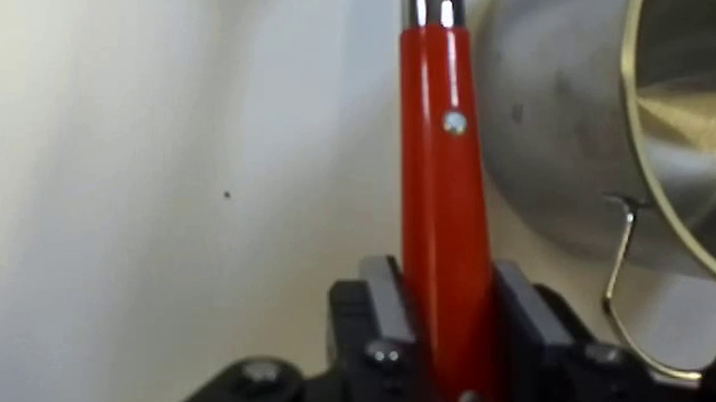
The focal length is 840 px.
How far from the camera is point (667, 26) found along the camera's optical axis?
0.227 metres

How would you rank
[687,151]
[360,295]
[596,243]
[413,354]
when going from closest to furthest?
[413,354] < [360,295] < [596,243] < [687,151]

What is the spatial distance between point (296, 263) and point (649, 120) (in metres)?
0.100

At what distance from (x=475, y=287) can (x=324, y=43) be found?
0.077 metres

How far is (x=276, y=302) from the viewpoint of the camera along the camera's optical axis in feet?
0.667

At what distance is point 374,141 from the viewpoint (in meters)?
0.209

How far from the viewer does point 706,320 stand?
0.242 m

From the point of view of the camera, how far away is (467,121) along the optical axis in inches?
6.63

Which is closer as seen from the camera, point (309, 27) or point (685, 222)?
point (309, 27)

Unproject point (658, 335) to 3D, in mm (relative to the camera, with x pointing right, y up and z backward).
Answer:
(82, -37, -237)

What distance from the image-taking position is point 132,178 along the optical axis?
0.628 feet

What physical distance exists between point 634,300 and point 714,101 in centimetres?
5.7

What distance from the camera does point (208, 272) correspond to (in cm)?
19.8

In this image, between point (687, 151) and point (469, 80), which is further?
point (687, 151)

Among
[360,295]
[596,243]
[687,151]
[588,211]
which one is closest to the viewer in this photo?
[360,295]

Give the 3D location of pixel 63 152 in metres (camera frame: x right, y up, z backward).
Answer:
(-0.067, 0.011, -0.187)

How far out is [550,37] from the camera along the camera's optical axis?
6.90 inches

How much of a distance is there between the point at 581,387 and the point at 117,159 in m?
0.116

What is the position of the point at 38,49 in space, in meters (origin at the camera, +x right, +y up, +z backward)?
(-0.072, 0.034, -0.184)

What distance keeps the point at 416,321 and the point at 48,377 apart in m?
0.094

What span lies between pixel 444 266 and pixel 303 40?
74 mm

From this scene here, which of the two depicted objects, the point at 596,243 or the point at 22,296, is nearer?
the point at 22,296

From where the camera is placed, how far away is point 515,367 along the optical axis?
0.151 m
